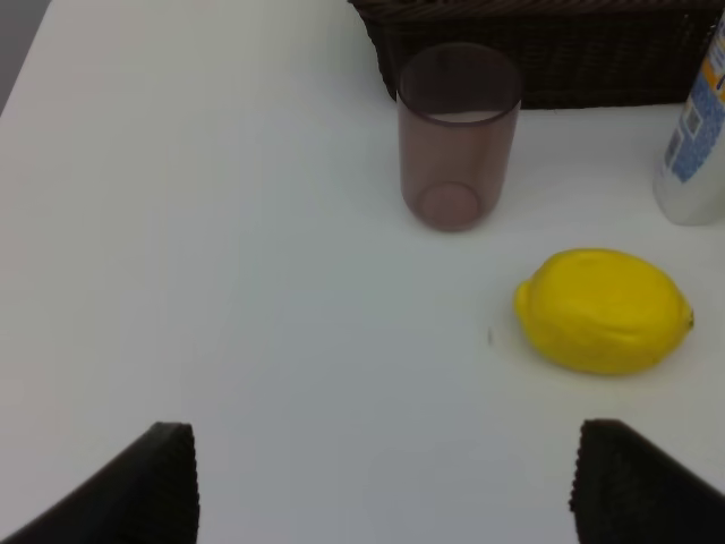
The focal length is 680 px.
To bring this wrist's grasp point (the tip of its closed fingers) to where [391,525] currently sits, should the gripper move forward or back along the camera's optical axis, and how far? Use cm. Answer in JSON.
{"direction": "forward", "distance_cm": 20.4}

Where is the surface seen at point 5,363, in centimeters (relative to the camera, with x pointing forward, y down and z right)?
(37.6, 4.7, -19.7)

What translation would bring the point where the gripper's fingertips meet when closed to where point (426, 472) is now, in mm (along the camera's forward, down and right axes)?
(219, 67, 25)

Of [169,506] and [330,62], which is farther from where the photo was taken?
[330,62]

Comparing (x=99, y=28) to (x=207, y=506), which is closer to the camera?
(x=207, y=506)

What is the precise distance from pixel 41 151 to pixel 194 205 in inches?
4.68

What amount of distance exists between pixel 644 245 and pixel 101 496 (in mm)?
397

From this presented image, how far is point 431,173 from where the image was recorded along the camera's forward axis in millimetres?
391

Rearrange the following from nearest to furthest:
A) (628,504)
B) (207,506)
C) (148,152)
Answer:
(628,504) → (207,506) → (148,152)

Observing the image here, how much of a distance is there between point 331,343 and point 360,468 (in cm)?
7.3

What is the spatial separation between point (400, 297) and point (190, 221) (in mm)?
143

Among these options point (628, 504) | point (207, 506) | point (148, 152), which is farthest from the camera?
point (148, 152)

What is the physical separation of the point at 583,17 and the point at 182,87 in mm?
282

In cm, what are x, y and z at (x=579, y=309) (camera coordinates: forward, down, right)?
(33.7, 1.6, 10.3)

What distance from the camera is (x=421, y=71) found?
38.6 cm

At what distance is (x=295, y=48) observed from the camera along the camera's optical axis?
1.771 feet

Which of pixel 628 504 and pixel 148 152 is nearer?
pixel 628 504

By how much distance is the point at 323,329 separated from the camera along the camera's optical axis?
391 millimetres

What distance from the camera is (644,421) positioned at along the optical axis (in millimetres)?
360

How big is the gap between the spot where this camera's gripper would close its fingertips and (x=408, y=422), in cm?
24.0

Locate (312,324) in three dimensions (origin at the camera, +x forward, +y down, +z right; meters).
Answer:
(0.392, 0.028, -0.033)

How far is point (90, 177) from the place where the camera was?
45.6cm

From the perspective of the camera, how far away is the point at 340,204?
44.6cm

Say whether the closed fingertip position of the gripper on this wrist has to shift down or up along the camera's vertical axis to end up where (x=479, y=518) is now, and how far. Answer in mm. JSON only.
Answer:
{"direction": "down", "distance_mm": 85}

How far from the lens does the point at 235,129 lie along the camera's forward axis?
485 mm

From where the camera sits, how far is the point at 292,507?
33.2 centimetres

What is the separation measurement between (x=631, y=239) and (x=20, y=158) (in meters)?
0.402
